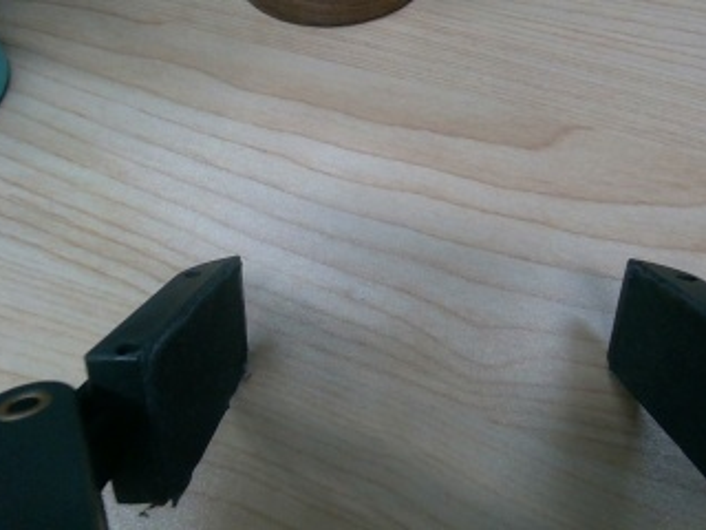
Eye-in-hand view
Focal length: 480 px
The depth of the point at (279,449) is 9.5 cm.
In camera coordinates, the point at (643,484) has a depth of 8.7 cm.
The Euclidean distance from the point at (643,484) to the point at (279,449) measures 7.0 cm.
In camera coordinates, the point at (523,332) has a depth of 10.3 cm.
